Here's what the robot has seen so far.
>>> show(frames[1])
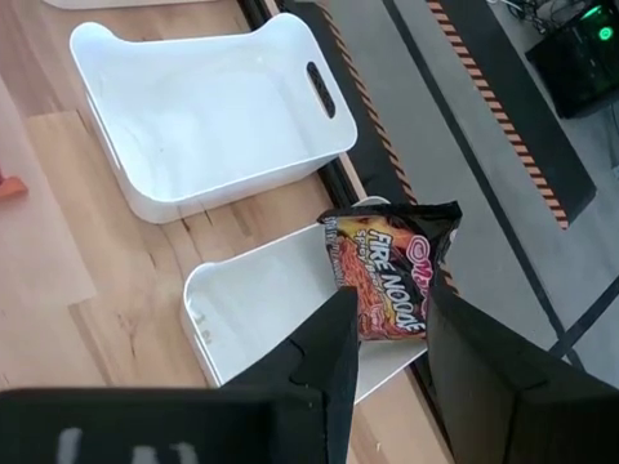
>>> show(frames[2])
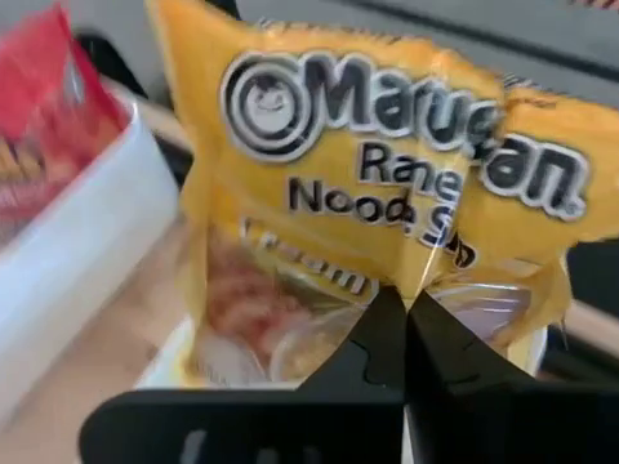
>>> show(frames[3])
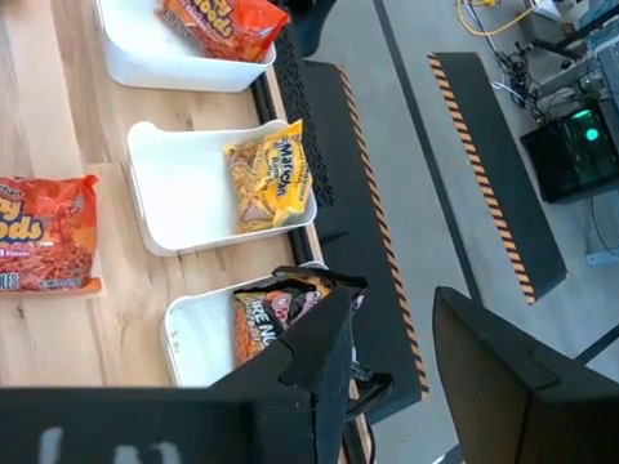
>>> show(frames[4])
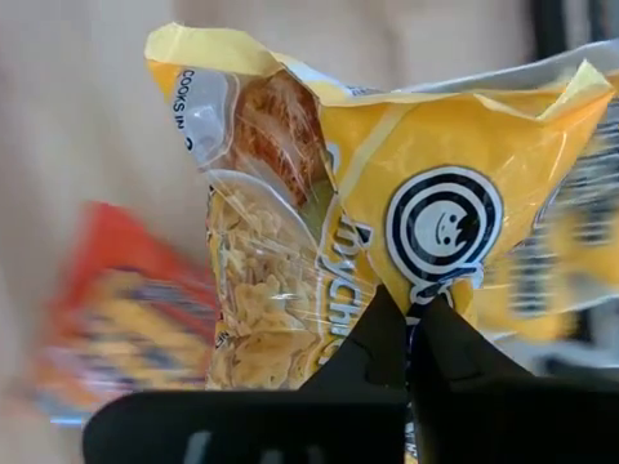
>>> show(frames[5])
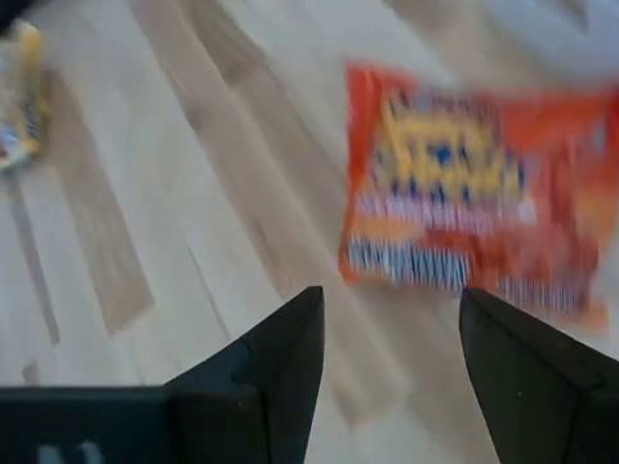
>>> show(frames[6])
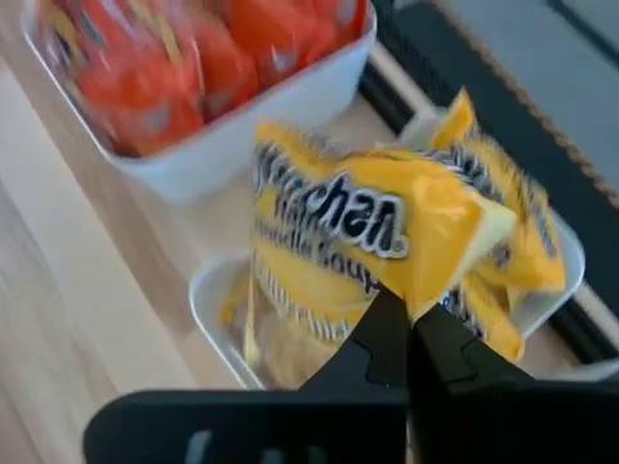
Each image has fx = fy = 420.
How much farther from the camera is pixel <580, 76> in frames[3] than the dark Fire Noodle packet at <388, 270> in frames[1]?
81.2 inches
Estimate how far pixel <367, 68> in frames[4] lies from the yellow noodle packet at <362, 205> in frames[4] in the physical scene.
7.9 inches
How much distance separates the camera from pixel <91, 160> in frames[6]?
13.5 inches
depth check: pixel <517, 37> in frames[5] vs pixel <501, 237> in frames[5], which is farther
Pixel <517, 37> in frames[5]
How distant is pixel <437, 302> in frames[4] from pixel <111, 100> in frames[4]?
9.1 inches
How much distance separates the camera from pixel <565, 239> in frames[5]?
6.9 inches
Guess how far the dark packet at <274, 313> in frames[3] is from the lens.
17.8 inches
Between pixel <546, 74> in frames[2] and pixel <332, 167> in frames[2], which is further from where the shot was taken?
Pixel <546, 74> in frames[2]
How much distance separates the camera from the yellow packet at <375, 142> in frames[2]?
3.6 inches
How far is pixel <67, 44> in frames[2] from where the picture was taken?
9.0 inches
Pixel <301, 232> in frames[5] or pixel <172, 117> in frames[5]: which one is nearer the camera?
Pixel <301, 232> in frames[5]
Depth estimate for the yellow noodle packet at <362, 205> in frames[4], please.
3.4 inches
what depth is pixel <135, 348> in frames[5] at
12.3 inches
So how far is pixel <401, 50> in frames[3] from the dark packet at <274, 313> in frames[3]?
80.1 inches
